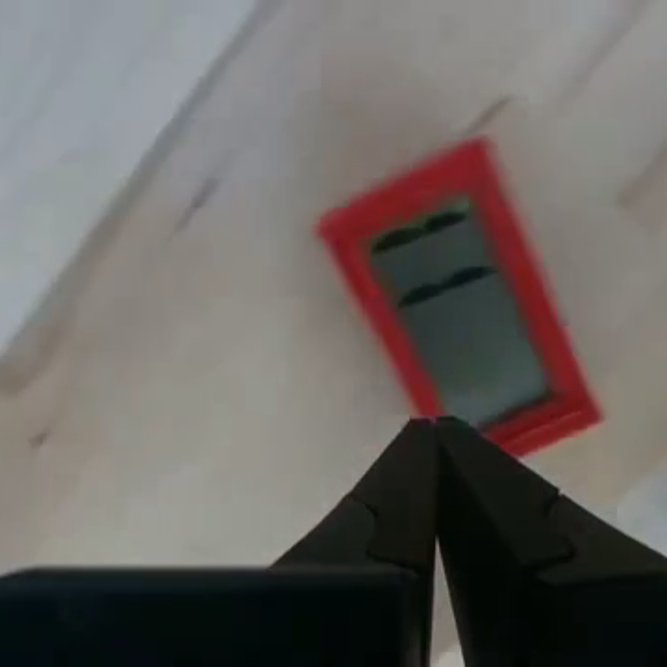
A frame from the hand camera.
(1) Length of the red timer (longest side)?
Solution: 6.8 centimetres
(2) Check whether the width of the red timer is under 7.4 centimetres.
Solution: yes
